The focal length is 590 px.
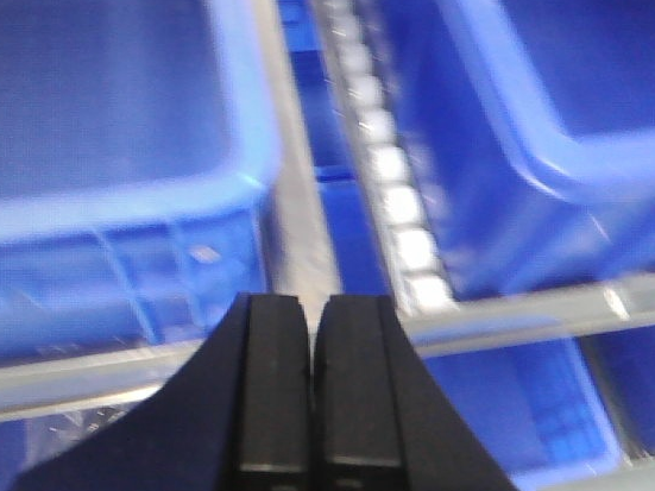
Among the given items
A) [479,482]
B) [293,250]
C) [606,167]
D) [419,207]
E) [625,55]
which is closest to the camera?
[479,482]

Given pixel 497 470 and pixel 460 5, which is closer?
pixel 497 470

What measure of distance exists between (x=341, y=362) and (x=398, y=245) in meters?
0.319

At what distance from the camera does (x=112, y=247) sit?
0.232 metres

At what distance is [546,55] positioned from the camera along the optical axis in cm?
48.0

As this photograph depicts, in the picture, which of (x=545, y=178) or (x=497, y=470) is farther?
(x=545, y=178)

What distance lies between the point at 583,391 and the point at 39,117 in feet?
2.331

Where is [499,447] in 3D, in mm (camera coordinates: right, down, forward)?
(244, 286, 878)

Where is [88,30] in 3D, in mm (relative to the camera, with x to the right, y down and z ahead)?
(-187, -169, 444)

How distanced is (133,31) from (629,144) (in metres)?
0.363

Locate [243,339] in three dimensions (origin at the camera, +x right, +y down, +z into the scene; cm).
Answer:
(-1.4, 1.6, 10.1)

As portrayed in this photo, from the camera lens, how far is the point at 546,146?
0.244 meters

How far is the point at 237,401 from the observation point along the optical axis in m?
0.087

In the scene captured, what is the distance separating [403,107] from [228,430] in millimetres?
381

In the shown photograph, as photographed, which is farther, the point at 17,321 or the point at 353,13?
the point at 353,13

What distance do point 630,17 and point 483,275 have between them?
306 millimetres

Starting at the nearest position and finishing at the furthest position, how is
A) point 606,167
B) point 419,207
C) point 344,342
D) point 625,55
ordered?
point 344,342, point 606,167, point 419,207, point 625,55

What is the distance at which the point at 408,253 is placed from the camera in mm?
408

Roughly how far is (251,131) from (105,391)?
0.193 meters

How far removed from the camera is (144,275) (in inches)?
10.20

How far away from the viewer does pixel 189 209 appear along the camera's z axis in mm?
217

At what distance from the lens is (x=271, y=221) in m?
0.369

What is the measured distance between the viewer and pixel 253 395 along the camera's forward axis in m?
0.090
